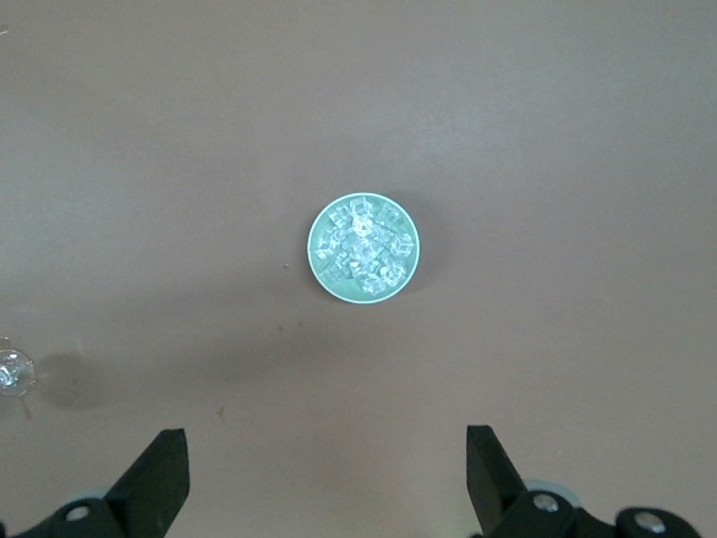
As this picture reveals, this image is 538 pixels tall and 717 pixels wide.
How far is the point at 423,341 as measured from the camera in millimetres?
641

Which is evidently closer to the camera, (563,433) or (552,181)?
(552,181)

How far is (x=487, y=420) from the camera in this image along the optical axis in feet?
2.15

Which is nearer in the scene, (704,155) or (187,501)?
(704,155)

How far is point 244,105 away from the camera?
59.7 centimetres

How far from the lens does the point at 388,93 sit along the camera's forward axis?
0.59m

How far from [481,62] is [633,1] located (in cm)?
19.4

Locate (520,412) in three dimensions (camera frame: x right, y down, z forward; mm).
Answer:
(224, 198, 654)

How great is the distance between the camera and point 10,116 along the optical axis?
608 millimetres

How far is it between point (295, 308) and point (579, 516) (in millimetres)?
551

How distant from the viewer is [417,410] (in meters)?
0.66

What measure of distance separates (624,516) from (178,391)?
2.145 feet

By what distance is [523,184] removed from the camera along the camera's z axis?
23.75 inches

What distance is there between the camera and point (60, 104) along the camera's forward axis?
603 mm

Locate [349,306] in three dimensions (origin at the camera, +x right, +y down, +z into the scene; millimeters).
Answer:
(-12, 50, 635)

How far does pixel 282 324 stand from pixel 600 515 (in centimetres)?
53.1

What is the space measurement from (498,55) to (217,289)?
1.539 feet

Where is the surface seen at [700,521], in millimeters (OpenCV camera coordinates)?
(488, 361, 674)

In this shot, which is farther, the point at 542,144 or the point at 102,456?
the point at 102,456

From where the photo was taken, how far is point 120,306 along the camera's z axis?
645mm

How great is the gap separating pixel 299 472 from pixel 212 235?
35.7 centimetres
